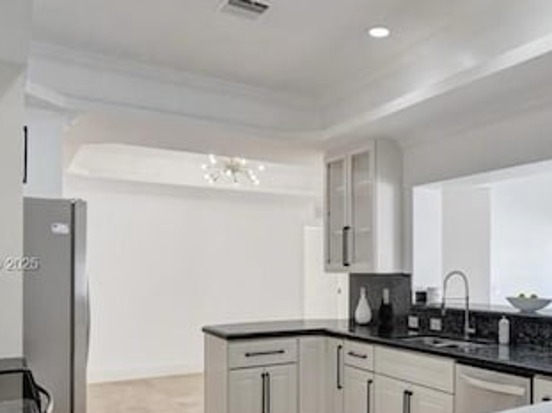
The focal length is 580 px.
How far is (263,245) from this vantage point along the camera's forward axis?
8.42 m

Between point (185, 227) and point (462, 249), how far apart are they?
12.5 ft

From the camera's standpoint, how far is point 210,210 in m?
8.13

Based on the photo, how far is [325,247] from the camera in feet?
17.1

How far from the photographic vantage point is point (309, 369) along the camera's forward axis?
435cm

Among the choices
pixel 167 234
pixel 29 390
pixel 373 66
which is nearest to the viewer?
pixel 29 390

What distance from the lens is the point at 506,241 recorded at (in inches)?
256

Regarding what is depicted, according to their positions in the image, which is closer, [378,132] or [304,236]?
[378,132]

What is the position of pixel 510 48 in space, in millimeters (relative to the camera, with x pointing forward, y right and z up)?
(3055, 1260, 852)

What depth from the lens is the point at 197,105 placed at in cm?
463

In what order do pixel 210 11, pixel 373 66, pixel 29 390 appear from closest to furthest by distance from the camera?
pixel 29 390 < pixel 210 11 < pixel 373 66

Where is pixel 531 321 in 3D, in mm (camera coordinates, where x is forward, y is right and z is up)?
(3355, 1580, -710)

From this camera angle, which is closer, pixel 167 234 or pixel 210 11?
pixel 210 11

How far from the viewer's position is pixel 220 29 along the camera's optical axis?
375cm

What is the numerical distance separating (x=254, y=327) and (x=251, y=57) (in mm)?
1972

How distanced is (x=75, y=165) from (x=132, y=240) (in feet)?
3.56

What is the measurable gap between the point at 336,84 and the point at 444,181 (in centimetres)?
113

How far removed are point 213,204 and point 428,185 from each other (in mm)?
4204

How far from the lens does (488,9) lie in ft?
10.3

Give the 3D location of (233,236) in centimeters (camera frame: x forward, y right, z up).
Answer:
(824, -54, -43)

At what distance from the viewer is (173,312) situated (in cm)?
772

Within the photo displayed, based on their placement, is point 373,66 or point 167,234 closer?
point 373,66

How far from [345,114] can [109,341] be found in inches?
170
